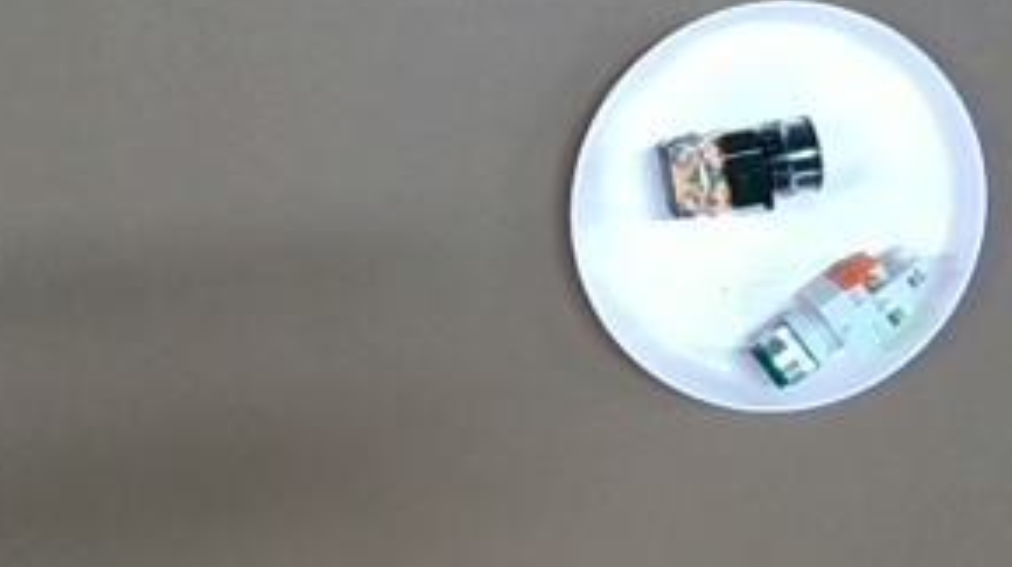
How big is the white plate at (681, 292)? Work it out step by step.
Real size ≈ 18.5 cm
Opposite edges: (631, 354), (925, 59)
Size in the image = √((925 - 631)² + (354 - 59)²) = 416 px
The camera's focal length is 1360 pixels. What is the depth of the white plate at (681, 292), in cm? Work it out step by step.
Distance from the camera = focal length × real size / size in the image = 1360 × 18.5 / 416 = 60.5 cm
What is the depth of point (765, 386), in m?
0.620
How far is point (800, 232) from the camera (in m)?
0.620
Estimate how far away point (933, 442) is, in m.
0.638
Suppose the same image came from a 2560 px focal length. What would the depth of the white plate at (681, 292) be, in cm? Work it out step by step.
Distance from the camera = focal length × real size / size in the image = 2560 × 18.5 / 416 = 113.8 cm
